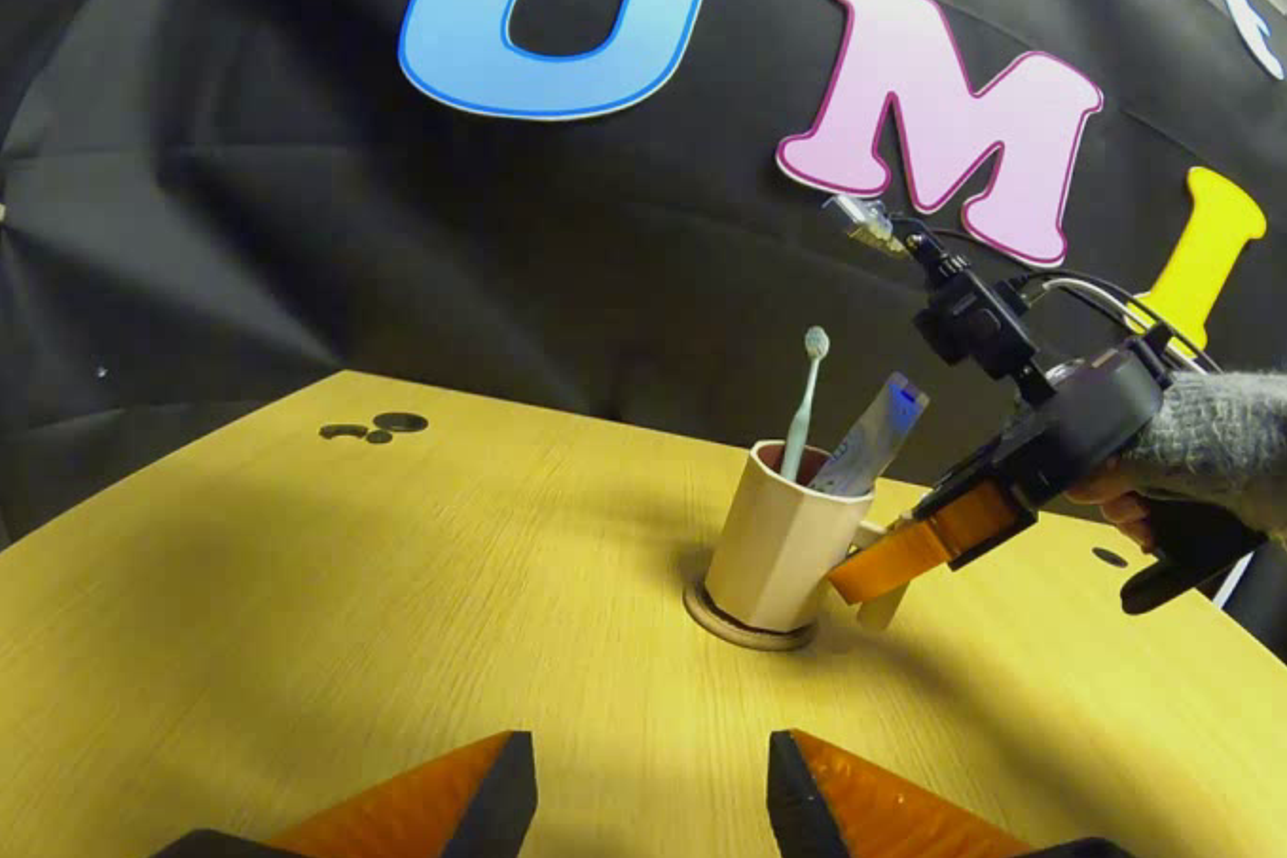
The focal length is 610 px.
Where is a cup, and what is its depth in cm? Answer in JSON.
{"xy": [795, 529], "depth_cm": 32.4}
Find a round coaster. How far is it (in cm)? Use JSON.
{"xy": [711, 618], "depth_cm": 36.6}
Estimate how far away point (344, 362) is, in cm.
63.7
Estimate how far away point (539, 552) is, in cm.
40.5
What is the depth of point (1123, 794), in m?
0.238
